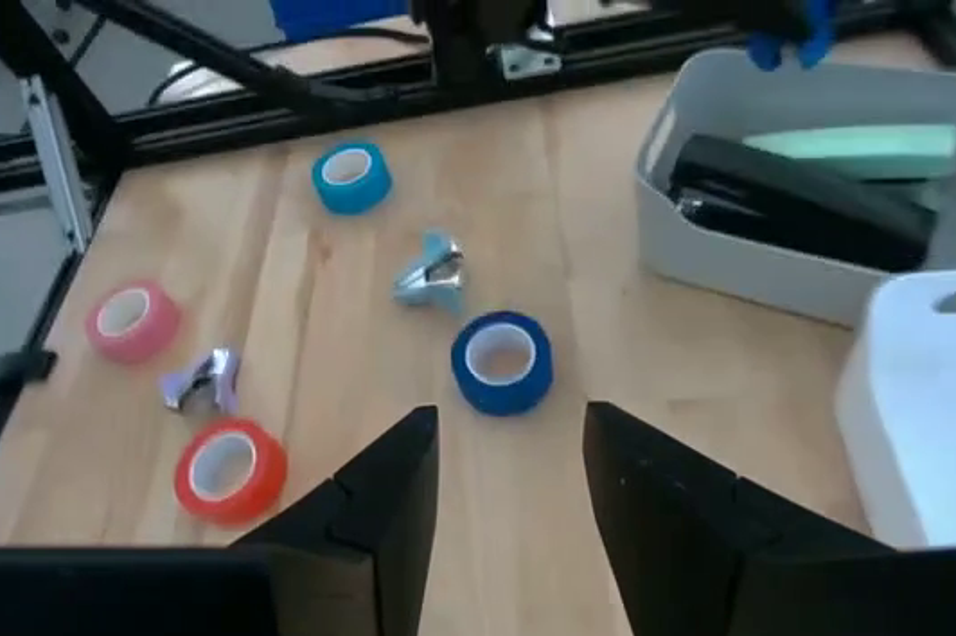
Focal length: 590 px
the grey bin seen at (717, 241) ahead of fingertips along the gripper's pointing direction (cm)	23.0
fingertip proximity winner the black stapler seen at (800, 200) vs the dark blue tape seen at (500, 362)	dark blue tape
the grey bin seen at (717, 241) L/R of the jaws	right
